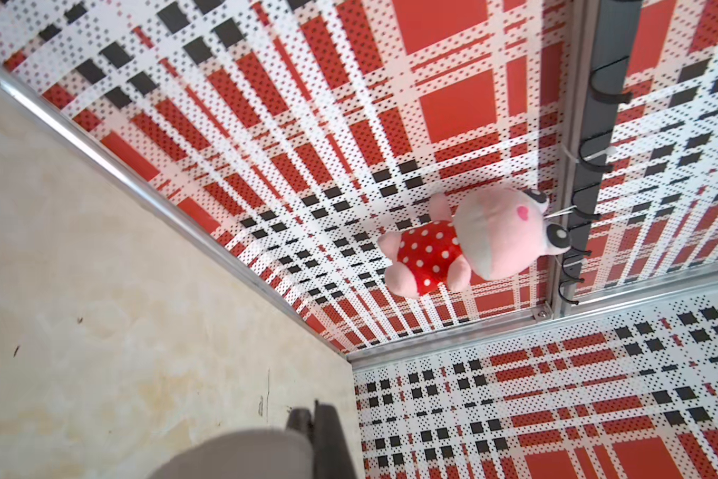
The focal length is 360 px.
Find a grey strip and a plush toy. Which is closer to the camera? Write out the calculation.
Grey strip: at (260, 460), depth ≈ 7.2 cm
Plush toy: at (496, 236), depth ≈ 38.6 cm
Depths: 7.2 < 38.6
Closer to the camera: grey strip
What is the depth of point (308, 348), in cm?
63.9
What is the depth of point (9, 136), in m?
0.276
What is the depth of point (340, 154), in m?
0.420
